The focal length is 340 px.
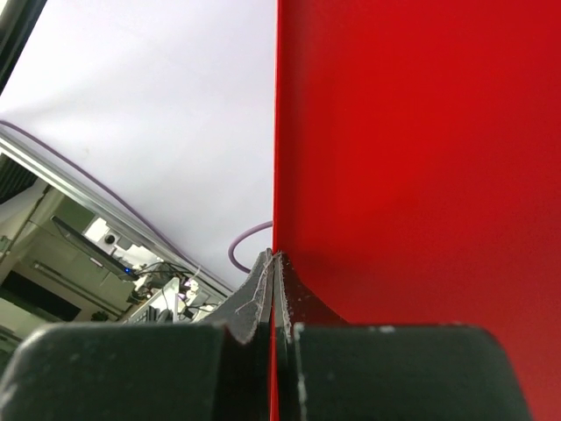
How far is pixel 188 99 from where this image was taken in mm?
713

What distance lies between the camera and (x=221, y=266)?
911 millimetres

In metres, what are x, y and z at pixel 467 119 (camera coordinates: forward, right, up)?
(0.168, 0.093, 0.045)

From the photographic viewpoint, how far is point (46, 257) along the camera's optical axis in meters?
4.85

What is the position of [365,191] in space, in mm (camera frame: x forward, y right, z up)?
(169, 42, 10)

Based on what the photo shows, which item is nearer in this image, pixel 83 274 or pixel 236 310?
pixel 236 310

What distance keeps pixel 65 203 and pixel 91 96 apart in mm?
4753

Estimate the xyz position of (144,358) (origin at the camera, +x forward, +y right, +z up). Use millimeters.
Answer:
(32, -13, -14)

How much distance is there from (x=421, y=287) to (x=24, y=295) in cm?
595.2

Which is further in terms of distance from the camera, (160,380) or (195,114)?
(195,114)

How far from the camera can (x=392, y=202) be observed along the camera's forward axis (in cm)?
17.0

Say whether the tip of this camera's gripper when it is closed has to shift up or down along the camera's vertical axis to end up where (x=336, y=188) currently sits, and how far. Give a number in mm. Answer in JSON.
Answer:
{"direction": "up", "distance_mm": 32}

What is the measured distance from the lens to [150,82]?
2.302ft

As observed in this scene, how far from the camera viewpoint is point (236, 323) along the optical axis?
7.5cm

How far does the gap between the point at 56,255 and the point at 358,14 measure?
577.0 centimetres

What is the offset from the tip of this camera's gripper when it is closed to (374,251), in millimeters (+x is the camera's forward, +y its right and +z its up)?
(22, 50, 1)

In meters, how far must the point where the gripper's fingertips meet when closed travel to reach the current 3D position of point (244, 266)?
0.76

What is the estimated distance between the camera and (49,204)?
4.76 m

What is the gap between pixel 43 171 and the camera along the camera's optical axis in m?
0.79

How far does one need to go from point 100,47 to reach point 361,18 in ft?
2.27

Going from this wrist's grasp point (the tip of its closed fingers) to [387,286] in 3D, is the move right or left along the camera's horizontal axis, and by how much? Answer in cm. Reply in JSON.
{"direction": "right", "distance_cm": 5.6}

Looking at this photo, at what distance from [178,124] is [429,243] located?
2.197 feet

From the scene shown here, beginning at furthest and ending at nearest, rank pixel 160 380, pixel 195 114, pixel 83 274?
pixel 83 274 → pixel 195 114 → pixel 160 380

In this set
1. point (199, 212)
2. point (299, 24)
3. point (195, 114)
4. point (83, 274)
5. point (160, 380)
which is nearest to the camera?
point (160, 380)

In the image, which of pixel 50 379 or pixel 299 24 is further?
pixel 299 24

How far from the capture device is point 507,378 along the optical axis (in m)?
0.03

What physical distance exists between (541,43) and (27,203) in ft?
17.91
